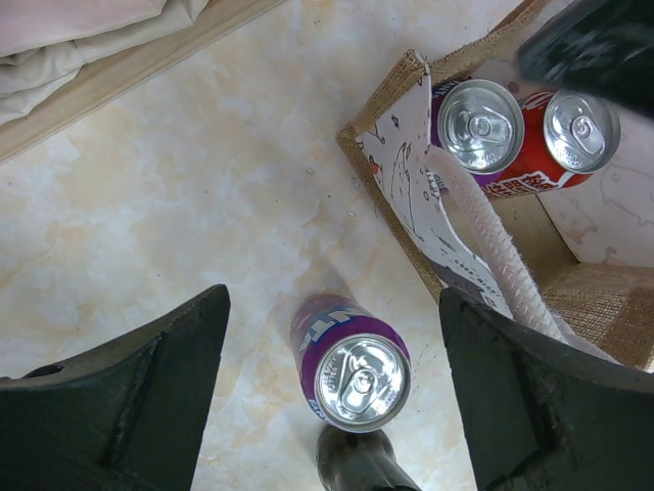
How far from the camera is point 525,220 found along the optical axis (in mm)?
354

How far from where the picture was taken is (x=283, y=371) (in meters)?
0.319

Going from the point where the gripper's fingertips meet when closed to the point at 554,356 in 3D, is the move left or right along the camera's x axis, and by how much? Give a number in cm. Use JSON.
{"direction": "right", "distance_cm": 4.6}

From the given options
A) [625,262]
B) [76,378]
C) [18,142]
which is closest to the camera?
[76,378]

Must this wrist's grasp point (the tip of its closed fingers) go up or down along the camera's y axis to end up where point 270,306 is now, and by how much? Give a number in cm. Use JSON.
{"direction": "down", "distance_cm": 2.9}

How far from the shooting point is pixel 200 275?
308 millimetres

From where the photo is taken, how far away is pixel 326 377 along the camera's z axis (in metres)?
0.212

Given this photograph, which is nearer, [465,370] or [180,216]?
[465,370]

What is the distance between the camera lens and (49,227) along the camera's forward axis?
0.944 ft

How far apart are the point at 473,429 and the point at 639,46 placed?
0.111 meters

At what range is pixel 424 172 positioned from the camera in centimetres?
18.9

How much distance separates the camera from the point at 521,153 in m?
0.244

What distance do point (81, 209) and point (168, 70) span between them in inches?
4.84

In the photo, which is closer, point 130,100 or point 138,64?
point 138,64

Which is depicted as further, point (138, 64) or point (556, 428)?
point (138, 64)

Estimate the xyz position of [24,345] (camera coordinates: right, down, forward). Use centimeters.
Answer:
(-22.3, 7.1, 28.5)

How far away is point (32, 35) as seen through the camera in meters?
0.207

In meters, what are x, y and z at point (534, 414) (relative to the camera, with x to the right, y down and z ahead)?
(0.040, 0.034, 0.079)

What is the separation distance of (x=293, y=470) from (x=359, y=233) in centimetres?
19.9

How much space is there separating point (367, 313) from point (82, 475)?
184 millimetres

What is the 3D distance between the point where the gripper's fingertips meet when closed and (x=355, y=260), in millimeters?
182

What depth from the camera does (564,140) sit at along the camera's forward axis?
232 millimetres

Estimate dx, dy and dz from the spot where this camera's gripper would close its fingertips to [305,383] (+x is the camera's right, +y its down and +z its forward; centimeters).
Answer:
(-1.6, 5.6, 7.0)

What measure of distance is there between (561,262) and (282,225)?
9.94 inches

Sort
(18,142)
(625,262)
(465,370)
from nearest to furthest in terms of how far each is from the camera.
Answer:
(465,370) < (18,142) < (625,262)

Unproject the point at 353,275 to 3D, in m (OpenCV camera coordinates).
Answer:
(0.017, 0.024, 0.330)

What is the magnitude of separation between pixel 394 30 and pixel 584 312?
0.263 metres
